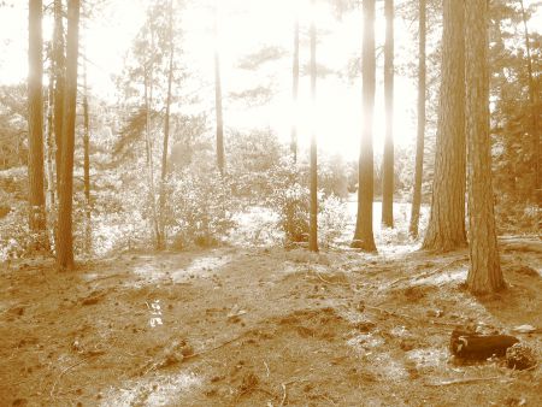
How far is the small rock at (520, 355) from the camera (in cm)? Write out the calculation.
Opposite edges: (505, 357), (535, 357)
Physical span ~ 30.9 cm
Apparent span = 535 - 505 = 30 px
Focal length ~ 550 px
Distance from the camera = focal length * physical span / apparent span = 550 * 30.9 / 30 = 566.5 cm
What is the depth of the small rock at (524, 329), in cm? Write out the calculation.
Opposite edges: (511, 329), (537, 329)
Physical span ~ 30.4 cm
Apparent span = 537 - 511 = 26 px
Distance from the camera = focal length * physical span / apparent span = 550 * 30.4 / 26 = 643.1 cm
